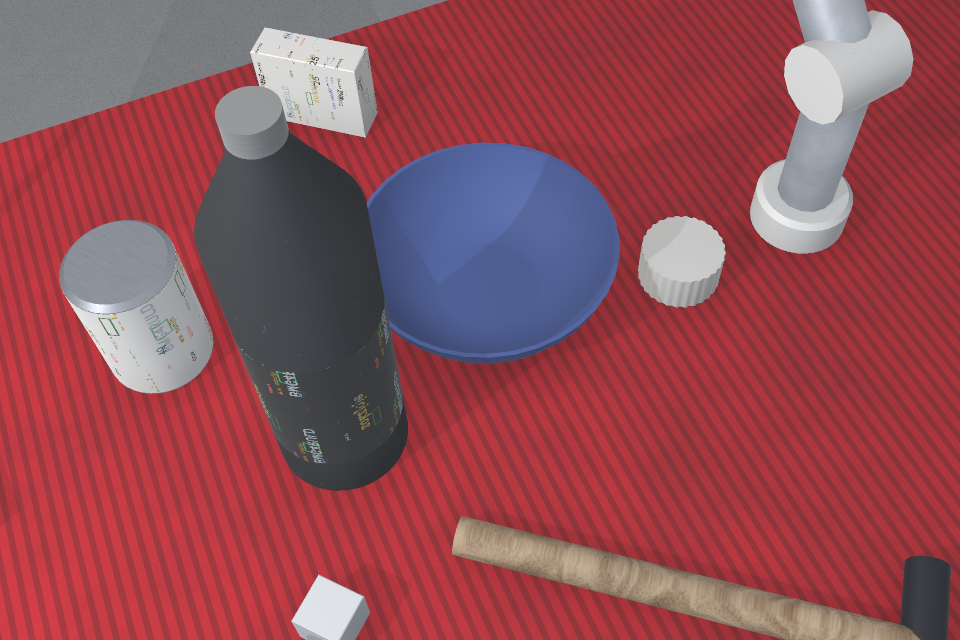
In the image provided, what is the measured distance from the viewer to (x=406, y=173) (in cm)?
79.7

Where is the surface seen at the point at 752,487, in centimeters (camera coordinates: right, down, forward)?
(17.8, 11.0, 71.0)

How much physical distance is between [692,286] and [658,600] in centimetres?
22.9

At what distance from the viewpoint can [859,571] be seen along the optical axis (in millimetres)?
677

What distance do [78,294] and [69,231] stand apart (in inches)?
7.48

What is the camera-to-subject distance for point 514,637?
0.662 m

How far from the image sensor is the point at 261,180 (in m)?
0.496

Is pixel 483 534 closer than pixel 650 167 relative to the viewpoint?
Yes

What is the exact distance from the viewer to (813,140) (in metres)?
0.732

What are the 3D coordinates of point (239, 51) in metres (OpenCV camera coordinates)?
(-0.480, -0.536, 2.166)

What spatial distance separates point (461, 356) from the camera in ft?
2.318

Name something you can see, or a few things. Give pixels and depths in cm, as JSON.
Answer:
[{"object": "bottle", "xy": [302, 295], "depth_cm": 53.0}, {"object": "block", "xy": [330, 612], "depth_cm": 64.1}]

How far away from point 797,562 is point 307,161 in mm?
400

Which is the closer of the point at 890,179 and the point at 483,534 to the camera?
the point at 483,534

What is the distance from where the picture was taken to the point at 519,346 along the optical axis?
2.489 feet

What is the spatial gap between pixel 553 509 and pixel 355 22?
1.689m

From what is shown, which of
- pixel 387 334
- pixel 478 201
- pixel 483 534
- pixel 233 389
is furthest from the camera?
pixel 478 201

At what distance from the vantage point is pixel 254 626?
67.0 centimetres
